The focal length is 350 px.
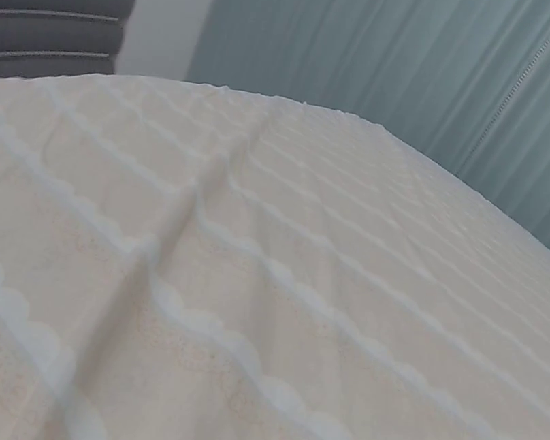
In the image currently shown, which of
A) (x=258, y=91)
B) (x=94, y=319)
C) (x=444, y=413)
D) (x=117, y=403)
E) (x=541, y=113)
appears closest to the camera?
(x=117, y=403)

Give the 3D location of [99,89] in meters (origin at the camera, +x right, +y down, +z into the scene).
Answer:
(-0.209, -0.160, 0.428)

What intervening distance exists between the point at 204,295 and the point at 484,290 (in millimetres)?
335

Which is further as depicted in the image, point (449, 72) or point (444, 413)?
point (449, 72)

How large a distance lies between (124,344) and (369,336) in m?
0.148

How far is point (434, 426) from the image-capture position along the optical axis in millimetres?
165

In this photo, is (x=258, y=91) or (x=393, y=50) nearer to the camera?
(x=393, y=50)

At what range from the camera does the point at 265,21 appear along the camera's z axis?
1848 mm

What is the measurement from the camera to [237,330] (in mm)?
184

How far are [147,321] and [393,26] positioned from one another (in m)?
1.714

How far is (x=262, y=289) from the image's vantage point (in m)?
0.220

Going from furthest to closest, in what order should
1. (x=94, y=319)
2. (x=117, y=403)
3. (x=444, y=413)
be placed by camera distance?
(x=444, y=413)
(x=94, y=319)
(x=117, y=403)

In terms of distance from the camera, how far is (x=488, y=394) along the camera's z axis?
20.3 centimetres

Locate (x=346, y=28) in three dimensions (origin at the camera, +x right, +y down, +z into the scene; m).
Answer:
(0.276, -0.899, 1.628)

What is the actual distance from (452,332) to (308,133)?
0.477 meters

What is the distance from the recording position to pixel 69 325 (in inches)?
5.84

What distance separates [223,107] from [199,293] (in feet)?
1.364

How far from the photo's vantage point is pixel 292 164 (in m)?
0.462

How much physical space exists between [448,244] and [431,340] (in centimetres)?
25.7

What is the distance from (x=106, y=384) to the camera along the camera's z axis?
0.441 ft

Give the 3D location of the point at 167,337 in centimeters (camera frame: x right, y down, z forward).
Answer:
(-5.3, 5.3, 16.7)

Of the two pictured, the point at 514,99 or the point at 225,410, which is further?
the point at 514,99

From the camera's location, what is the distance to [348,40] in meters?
1.634
